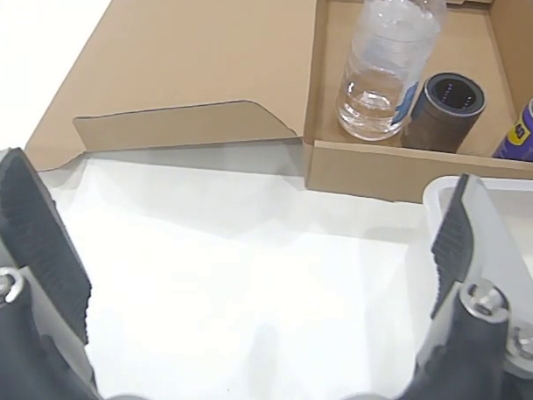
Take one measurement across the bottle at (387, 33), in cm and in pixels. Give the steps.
Actual size ≈ 5.8 cm
Edge pixels: (357, 25), (433, 46)
Size in the image = √((433 - 357)² + (46 - 25)²) = 79 px
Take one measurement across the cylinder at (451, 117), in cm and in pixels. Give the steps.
Actual size ≈ 4.7 cm
Edge pixels: (416, 104), (472, 126)
Size in the image = √((472 - 416)² + (126 - 104)²) = 60 px
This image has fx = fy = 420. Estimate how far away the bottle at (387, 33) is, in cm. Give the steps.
Depth = focal length × actual size / size in the image = 420 × 5.8 / 79 = 30.8 cm
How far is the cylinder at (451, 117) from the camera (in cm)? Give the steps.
Depth = focal length × actual size / size in the image = 420 × 4.7 / 60 = 32.9 cm
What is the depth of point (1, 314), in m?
0.077
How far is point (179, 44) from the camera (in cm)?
44.7
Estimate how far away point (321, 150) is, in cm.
32.2
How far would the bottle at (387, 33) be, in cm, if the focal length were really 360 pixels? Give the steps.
Depth = focal length × actual size / size in the image = 360 × 5.8 / 79 = 26.4 cm
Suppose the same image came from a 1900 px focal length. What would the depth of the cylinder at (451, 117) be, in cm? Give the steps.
Depth = focal length × actual size / size in the image = 1900 × 4.7 / 60 = 148.8 cm
